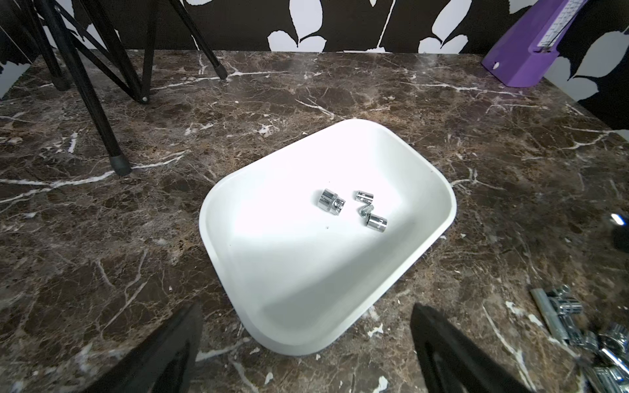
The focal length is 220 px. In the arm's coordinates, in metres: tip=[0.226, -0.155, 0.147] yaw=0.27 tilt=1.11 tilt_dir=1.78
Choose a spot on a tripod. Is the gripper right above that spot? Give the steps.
Tripod: at (136, 86)
Going straight down, the gripper lands at: (291, 340)
Error right in the picture ≈ -0.250 m
Error up in the picture ≈ 0.300 m
Picture right, in the arm's axes = (cos(yaw), sin(yaw)) = (cos(0.27), sin(0.27)) = (0.964, 0.267)
Picture up, in the arm's axes = (-sin(yaw), cos(yaw)) = (-0.267, 0.964)
Move = error right · picture right + error up · picture up = -0.250 · (0.964, 0.267) + 0.300 · (-0.267, 0.964) = (-0.321, 0.222) m
New position = tip + move = (0.226, -0.155) + (-0.321, 0.222) = (-0.095, 0.067) m
Length of the move = √((-0.321)² + 0.222²) = 0.390 m
Lined up (within 0.02 m)? 0.390 ≥ 0.02, so no
